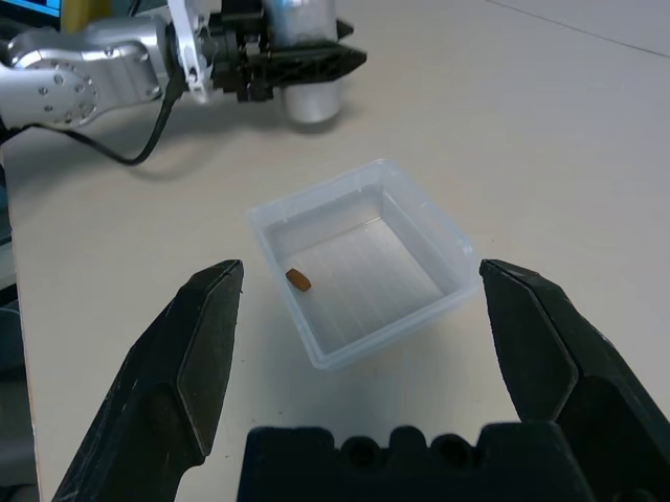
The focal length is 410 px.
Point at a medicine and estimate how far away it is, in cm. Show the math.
Position in the image: (300, 278)
Endpoints: (288, 271), (307, 290)
Apparent size = √((307 − 288)² + (290 − 271)²) = 27 px
Actual size ≈ 2.0 cm
Depth = focal length × actual size / apparent size = 410 × 2.0 / 27 = 30.4 cm
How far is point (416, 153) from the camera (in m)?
0.381
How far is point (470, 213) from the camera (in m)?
0.325
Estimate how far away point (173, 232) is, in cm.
34.8
